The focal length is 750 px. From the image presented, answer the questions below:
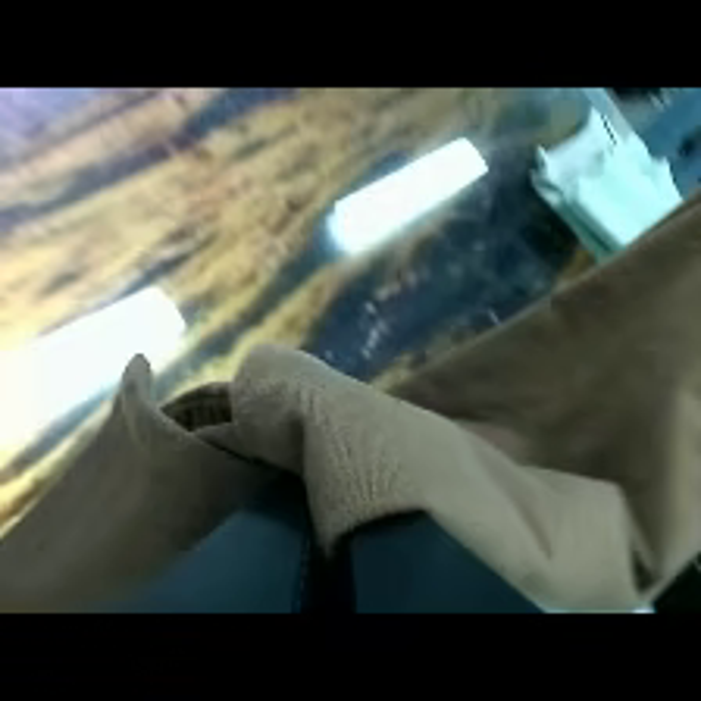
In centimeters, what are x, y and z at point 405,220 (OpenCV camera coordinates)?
(7.9, -14.3, 75.8)

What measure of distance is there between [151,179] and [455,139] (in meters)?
0.381

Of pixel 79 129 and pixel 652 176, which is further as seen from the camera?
pixel 652 176

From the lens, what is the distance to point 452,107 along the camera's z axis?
33.92 inches

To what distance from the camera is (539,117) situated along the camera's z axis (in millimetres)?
948

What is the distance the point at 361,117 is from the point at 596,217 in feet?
1.003

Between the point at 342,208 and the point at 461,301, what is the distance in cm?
15.8

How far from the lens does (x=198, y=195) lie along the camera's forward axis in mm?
635

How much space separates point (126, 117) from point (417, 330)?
32.2cm

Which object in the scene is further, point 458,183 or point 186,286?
point 458,183

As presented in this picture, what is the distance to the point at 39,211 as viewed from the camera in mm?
557

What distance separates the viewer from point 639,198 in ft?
3.016

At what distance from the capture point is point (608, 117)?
1.030 m

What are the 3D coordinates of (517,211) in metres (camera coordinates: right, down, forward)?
(0.219, -0.174, 0.861)

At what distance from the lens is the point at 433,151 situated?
32.19 inches

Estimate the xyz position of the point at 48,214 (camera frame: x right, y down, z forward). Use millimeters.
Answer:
(-207, -110, 559)

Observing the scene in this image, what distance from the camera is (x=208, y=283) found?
2.002 feet

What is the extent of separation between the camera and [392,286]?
724 millimetres

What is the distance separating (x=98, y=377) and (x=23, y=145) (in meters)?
0.191

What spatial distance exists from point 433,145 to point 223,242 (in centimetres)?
31.0

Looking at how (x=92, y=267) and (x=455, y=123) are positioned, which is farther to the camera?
(x=455, y=123)
